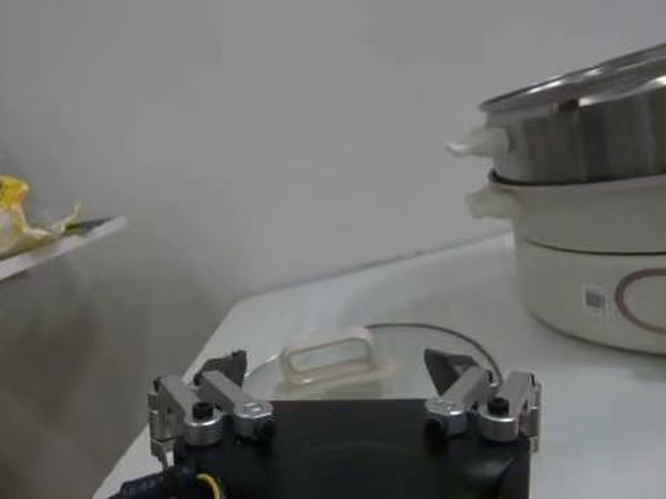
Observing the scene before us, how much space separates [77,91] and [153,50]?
16.2 centimetres

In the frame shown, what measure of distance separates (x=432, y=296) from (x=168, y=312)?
1.755 feet

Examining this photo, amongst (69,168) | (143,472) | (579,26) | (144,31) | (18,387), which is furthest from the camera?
(18,387)

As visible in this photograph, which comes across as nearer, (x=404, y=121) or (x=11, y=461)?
(x=404, y=121)

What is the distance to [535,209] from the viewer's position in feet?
1.263

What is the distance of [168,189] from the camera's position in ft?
2.596

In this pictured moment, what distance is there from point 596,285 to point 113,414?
97.8cm

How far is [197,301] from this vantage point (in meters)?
0.850

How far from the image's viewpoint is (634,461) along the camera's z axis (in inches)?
10.81

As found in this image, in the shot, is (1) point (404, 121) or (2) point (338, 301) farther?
(1) point (404, 121)

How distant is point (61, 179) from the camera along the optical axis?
80.9cm

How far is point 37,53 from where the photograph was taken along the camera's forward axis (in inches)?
29.34

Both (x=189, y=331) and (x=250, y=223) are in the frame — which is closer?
(x=250, y=223)

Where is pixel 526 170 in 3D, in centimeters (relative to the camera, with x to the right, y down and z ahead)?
(16.2, -6.6, 38.0)

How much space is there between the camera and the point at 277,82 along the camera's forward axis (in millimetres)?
719

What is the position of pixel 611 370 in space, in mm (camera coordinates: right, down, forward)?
(218, 95, 357)

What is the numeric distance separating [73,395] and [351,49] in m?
0.916

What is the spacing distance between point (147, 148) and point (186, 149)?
74 mm

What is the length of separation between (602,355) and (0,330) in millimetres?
1103

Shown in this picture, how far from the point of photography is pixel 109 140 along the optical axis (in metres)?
0.777

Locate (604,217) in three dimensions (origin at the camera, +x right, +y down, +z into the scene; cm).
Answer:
(20.0, -2.3, 33.5)

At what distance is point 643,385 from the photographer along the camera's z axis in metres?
0.331

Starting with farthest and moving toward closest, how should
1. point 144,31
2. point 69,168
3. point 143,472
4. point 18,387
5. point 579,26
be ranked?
point 18,387 > point 69,168 > point 144,31 > point 579,26 > point 143,472
